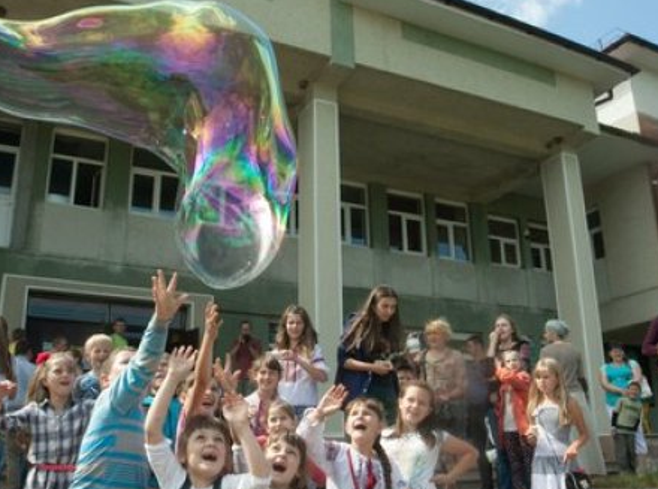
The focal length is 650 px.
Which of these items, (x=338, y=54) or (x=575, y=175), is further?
(x=575, y=175)

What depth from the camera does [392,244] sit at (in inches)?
670

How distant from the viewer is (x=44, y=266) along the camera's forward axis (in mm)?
12369

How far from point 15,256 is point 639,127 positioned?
623 inches

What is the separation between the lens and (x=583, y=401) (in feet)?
25.4

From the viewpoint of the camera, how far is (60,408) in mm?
3804

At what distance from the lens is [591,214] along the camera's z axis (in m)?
20.2

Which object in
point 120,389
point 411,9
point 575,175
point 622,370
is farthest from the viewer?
point 575,175

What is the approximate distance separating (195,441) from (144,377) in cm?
44

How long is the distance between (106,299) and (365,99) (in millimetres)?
6430

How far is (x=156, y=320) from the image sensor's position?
9.59 ft

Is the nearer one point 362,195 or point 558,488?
point 558,488

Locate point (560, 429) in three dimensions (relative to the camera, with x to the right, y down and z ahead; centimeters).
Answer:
(190, 153, 528)

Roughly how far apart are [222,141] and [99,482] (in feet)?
6.86

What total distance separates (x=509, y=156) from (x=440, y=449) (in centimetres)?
1245

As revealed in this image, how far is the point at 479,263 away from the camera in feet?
58.5

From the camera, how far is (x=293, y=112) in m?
12.4

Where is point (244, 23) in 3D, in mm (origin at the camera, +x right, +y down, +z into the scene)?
(-554, -1447, 4301)

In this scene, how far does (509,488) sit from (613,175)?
14.6 m

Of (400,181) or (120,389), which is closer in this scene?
(120,389)

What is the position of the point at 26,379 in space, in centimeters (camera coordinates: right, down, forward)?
(-312, 139, 660)

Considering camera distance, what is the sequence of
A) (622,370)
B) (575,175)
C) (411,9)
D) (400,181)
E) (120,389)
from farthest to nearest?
(400,181) > (575,175) > (411,9) > (622,370) > (120,389)

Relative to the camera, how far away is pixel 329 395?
132 inches
